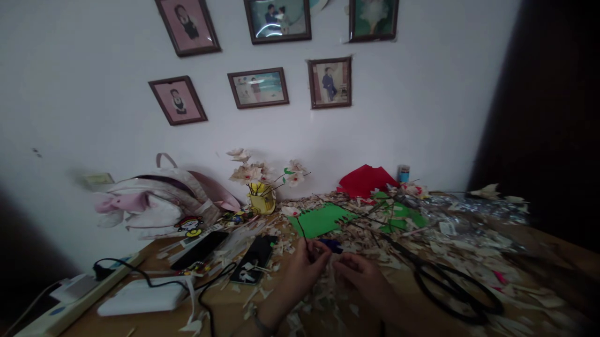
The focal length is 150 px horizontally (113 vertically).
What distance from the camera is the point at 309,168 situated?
2.170 feet

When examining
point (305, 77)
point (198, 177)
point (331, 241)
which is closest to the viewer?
point (331, 241)

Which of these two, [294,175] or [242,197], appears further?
[242,197]

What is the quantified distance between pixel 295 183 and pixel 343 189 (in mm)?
215

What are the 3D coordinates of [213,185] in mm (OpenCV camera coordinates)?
(-408, 119, 691)

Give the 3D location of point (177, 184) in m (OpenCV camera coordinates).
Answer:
(-0.453, 0.089, 0.545)

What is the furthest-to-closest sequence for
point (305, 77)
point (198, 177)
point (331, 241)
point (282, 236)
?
1. point (198, 177)
2. point (305, 77)
3. point (282, 236)
4. point (331, 241)

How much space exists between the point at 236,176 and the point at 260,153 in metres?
0.291

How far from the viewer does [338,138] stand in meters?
0.616

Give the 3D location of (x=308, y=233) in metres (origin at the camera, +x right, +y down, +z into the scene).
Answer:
(0.026, 0.283, 0.463)

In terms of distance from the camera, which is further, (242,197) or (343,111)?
(242,197)

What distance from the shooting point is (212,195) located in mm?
687

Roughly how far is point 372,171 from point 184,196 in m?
0.743

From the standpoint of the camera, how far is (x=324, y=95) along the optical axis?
0.548 m

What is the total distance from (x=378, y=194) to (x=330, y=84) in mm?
606

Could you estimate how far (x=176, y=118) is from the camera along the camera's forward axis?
1.913 feet

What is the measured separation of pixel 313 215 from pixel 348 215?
0.126m

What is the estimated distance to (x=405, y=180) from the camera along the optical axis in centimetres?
64.5

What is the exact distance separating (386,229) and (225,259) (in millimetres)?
484

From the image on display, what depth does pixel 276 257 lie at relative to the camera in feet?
1.291

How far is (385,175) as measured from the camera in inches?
26.25

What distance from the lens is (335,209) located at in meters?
0.569

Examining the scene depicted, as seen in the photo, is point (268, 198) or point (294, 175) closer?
point (294, 175)
